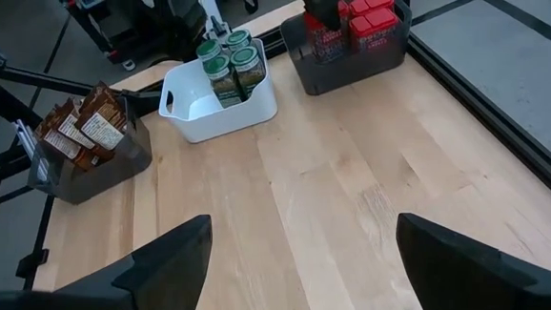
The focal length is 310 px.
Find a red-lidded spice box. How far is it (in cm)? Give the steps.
Position in the image: (372, 28)
Opposite edges: (352, 37), (397, 21)
Size in pixels = √((397 − 352)² + (37 − 21)²) = 48 px
Real size ≈ 6.9 cm
Depth = focal length × real size ÷ size in pixels = 310 × 6.9 ÷ 48 = 44.6 cm
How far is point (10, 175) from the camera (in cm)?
70.7
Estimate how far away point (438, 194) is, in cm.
37.6
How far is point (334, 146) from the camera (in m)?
0.47
